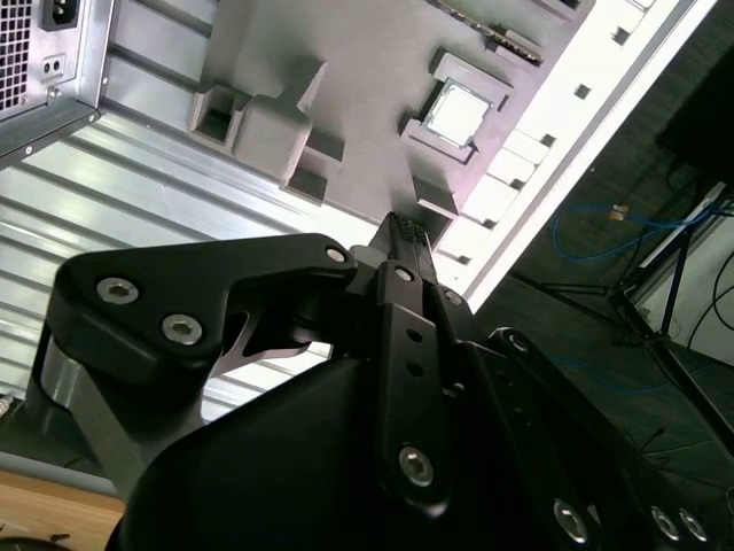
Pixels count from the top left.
A string stretched from the spot at (673, 191) to the cpu at (455, 113) would measure 1.241 m.
A string stretched from the spot at (54, 155) to the spot at (315, 223) would measure 0.212 m.
A string stretched from the spot at (415, 263) to the spot at (352, 274) would measure 0.031 m.
A string stretched from the spot at (494, 386) to the spot at (100, 297) would measure 0.072 m.
Checking the spot at (315, 223) against the spot at (494, 386), the farther from the camera turns out to be the spot at (315, 223).
The cpu at (455, 113) sits 0.315 m from the camera.
The range offset of the spot at (673, 191) beyond the spot at (100, 297) is 1.186 m.
